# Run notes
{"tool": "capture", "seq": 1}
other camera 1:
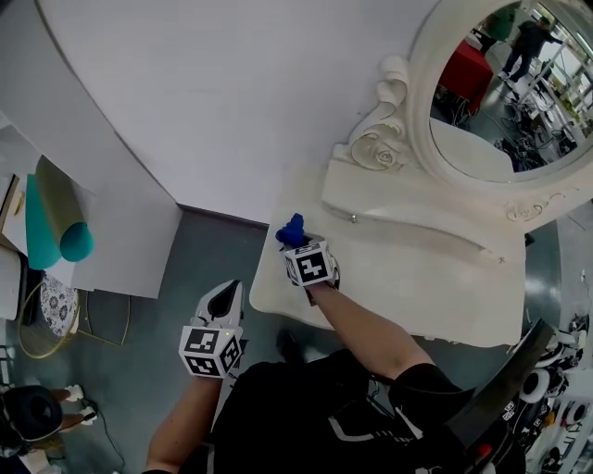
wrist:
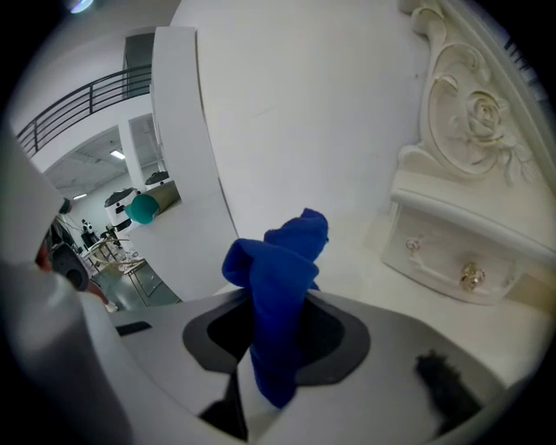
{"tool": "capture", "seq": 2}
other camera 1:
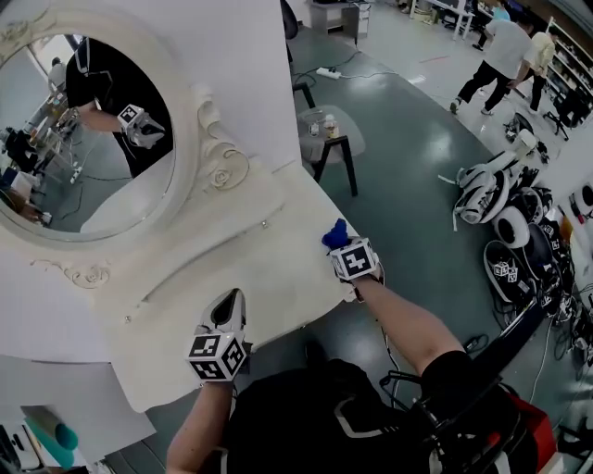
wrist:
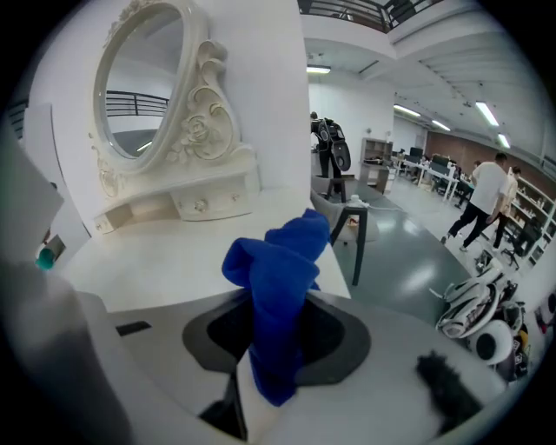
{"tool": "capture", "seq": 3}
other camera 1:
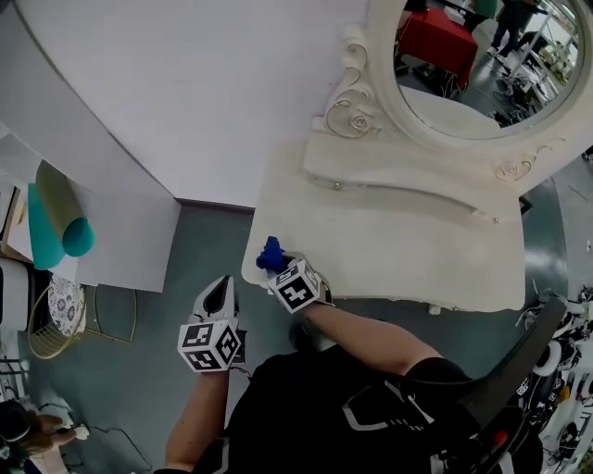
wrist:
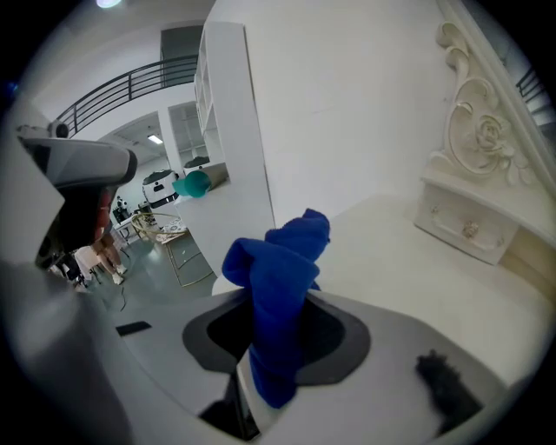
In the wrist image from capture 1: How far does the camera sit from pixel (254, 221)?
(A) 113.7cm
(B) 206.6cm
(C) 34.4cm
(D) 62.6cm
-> D
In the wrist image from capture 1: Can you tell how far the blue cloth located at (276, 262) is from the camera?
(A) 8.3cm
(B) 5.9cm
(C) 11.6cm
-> A
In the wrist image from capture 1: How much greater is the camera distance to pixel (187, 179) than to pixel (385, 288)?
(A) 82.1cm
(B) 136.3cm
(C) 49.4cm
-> C
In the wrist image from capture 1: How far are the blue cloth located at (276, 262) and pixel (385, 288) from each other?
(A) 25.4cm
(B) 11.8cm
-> B
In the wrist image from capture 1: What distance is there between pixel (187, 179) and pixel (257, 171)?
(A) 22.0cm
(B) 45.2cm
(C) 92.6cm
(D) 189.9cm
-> B
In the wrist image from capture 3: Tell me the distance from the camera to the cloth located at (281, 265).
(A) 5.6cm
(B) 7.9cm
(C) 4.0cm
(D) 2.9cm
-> B
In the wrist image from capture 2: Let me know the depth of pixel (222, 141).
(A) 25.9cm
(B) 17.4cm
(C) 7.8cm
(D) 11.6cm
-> A
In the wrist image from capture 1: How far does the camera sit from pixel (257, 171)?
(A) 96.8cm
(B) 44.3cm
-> B
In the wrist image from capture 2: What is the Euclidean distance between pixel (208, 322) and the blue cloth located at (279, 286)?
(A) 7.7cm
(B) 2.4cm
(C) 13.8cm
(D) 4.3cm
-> D
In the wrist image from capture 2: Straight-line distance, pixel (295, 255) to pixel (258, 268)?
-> 2.5cm
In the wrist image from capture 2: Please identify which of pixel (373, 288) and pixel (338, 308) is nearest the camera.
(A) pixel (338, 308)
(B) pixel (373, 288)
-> A
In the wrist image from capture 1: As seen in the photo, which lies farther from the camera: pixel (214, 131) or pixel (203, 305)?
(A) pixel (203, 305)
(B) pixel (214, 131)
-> B
